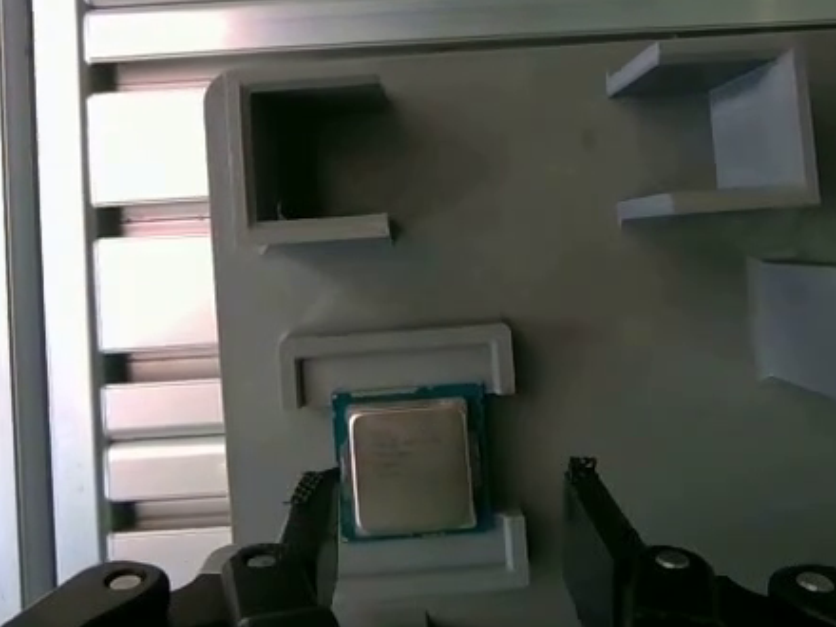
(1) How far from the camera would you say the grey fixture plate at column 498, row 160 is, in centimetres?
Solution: 20.0 cm.
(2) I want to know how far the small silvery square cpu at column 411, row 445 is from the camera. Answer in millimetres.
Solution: 183 mm.
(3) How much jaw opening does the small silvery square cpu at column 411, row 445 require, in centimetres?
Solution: 3.4 cm.
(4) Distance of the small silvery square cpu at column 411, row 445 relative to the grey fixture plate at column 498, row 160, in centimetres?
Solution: 7.6 cm.
